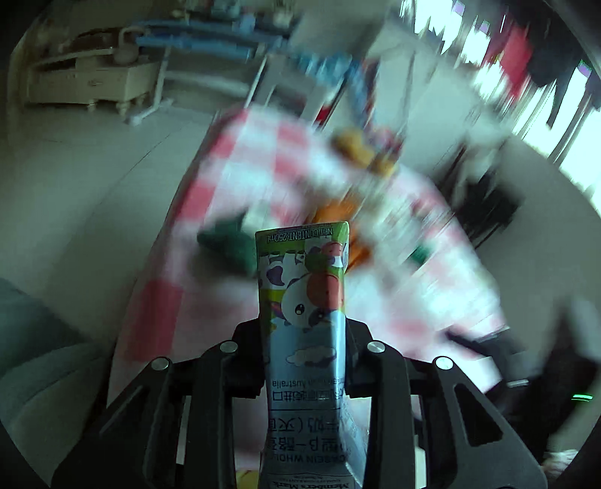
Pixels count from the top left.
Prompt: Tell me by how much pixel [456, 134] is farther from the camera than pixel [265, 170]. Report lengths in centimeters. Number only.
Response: 84.5

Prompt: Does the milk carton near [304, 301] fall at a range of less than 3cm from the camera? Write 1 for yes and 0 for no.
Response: 0

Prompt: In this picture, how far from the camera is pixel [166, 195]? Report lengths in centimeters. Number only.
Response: 71.6

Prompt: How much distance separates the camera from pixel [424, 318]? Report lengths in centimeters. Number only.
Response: 21.8

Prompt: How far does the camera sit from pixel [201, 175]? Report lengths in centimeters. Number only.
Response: 20.7

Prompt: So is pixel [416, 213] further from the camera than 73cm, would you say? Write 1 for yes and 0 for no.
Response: 0

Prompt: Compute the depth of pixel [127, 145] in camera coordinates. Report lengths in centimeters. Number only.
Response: 77.7

